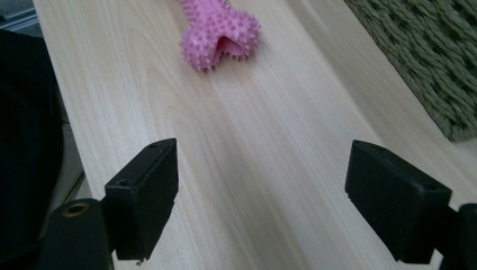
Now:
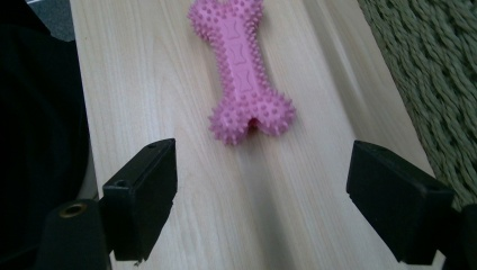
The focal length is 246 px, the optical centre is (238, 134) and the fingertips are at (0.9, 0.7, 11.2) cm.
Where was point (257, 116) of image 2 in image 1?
[224, 32]
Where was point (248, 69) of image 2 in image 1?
out of view
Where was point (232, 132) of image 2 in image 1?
[203, 47]
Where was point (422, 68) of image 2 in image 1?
out of view
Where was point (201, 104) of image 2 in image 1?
[169, 41]
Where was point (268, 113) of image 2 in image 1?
[234, 26]
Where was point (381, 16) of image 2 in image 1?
out of view
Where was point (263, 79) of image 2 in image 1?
[226, 3]
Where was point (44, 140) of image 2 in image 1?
[13, 124]
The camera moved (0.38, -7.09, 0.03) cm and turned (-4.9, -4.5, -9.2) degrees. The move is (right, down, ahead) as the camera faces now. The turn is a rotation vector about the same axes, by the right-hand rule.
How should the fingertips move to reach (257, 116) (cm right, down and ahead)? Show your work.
Match in image 1: (224, 32)
Lens distortion: small
Without the rotation = (224, 32) rotated by (4.9, 4.5, 9.2) degrees = (262, 7)
Parallax in y = 7 − 116 = -109 px
Pixels from centre = 7 − 134 = -127 px
Depth = (focal length × move down − pixels from centre × move ahead) / parallax = (246 × (-7.09) − (-127) × 0.03) / (-109) = (-1744.14 − (-3.81)) / (-109) = -1740.33 / (-109) = 16.0 cm
Right of the camera = (x − centre x) × depth / focal length = (257 − 238) × 16.0 / 246 = 1.2 cm
Down from the camera = (y − centre y) × depth / focal length = (116 − 134) × 16.0 / 246 = -1.2 cm
From the fingertips = (right, down, depth) − fingertips = (1.2, -1.2, 16.0) − (0.9, 0.7, 11.2) = (0.3, -1.9, 4.8) cm
Between the fingers? no
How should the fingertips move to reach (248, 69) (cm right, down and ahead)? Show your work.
Match in image 1: out of view, so can't triangulate
Depth ≈ 16.5 cm
Right of the camera = (x − centre x) × depth / focal length = (248 − 238) × 16.5 / 246 = 0.7 cm
Down from the camera = (y − centre y) × depth / focal length = (69 − 134) × 16.5 / 246 = -4.4 cm
From the fingertips = (right, down, depth) − fingertips = (0.7, -4.4, 16.5) − (0.9, 0.7, 11.2) = (-0.2, -5.1, 5.3) cm
Between the fingers? no
